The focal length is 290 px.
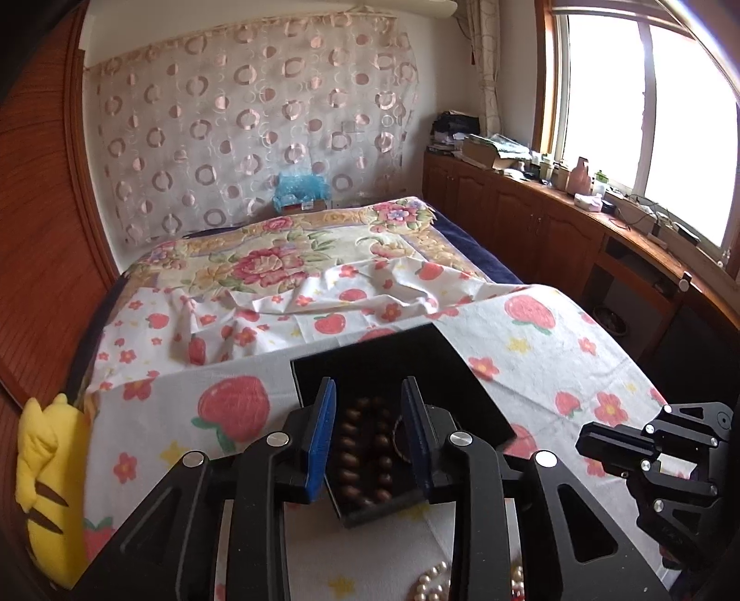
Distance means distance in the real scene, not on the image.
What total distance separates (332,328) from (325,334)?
0.084ft

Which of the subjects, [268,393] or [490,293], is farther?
[490,293]

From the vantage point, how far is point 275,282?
35.15 inches

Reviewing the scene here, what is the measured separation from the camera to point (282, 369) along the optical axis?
279 mm

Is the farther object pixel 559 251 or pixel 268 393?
pixel 559 251

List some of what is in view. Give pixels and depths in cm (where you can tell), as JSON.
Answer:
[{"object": "circle-patterned curtain", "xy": [249, 134], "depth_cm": 145.7}, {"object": "yellow plush toy", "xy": [46, 485]}, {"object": "bed", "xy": [259, 263], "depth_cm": 99.1}, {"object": "white cloth", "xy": [531, 351], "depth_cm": 29.8}]

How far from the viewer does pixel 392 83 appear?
1.51 metres

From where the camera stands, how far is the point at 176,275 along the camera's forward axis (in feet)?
2.95

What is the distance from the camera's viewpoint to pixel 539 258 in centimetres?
129.5

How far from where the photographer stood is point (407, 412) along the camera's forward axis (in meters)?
0.10

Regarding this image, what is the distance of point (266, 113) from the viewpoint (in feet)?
4.63

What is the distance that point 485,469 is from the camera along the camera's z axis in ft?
0.20

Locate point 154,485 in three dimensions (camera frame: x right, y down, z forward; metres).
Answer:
(-0.191, 0.152, 0.163)

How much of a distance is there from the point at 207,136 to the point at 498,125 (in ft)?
6.57

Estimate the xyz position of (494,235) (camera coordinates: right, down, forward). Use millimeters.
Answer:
(764, -486, 1575)

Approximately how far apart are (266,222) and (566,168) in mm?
1679

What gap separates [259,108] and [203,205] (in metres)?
0.76

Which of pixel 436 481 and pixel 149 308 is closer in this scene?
pixel 436 481
